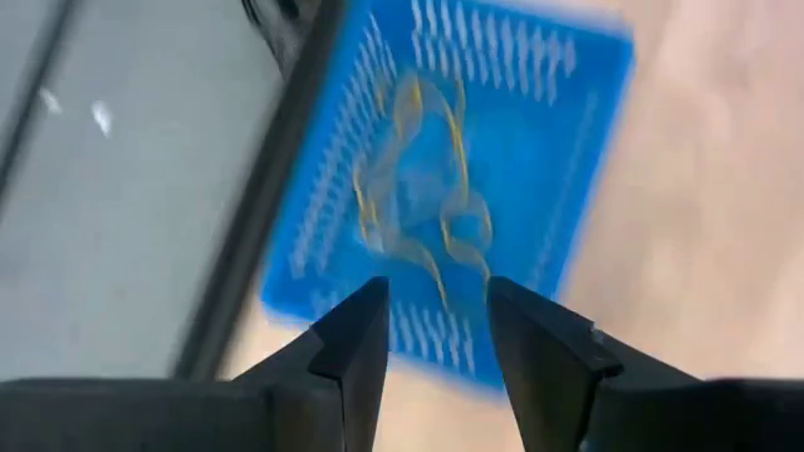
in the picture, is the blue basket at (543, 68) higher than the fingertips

yes

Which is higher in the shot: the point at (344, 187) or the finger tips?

the point at (344, 187)

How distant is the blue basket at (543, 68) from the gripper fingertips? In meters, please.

approx. 0.133m

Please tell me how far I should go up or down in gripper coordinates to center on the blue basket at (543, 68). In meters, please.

0.062m up

